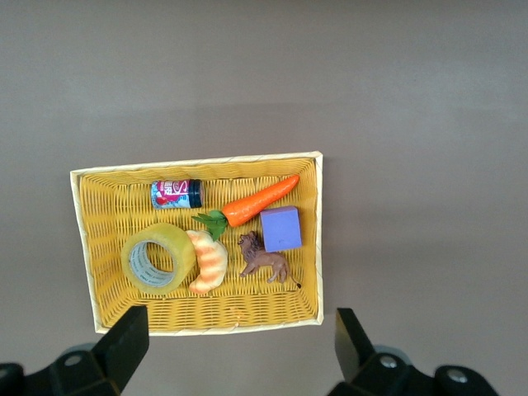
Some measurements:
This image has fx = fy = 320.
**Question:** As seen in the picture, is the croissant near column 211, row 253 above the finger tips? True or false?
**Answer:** True.

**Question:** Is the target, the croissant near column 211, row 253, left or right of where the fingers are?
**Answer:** Left.

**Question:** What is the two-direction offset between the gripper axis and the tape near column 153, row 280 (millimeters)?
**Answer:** Left by 175 mm, down by 120 mm.

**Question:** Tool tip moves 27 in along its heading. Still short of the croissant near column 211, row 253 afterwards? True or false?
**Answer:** False.

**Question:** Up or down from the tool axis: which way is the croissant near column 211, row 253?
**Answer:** Down.

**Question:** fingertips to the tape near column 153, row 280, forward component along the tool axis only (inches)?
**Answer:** About 14.2 in.

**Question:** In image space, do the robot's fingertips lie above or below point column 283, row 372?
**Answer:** Above.

